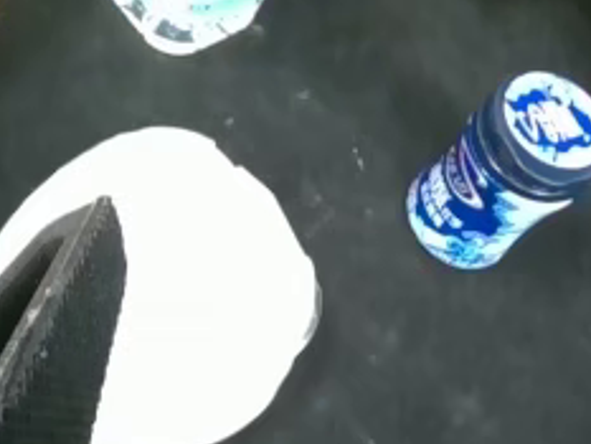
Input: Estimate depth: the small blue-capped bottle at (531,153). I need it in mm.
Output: 276 mm
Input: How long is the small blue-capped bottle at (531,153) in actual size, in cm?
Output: 8.6 cm
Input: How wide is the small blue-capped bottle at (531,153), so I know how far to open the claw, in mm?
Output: 43 mm
